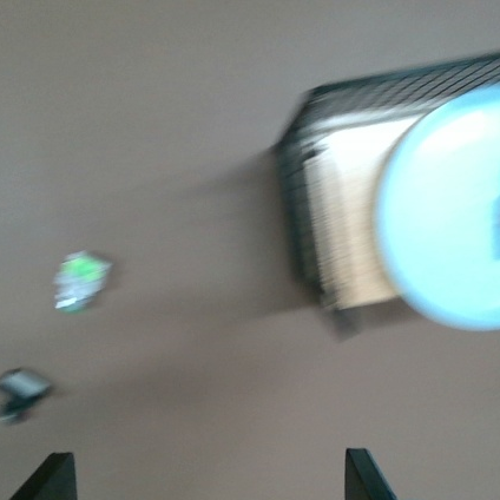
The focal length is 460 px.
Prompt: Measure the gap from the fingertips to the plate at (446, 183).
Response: About 11.8 inches.

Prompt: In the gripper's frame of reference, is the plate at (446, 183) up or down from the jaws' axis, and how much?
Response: 5.0 inches up.

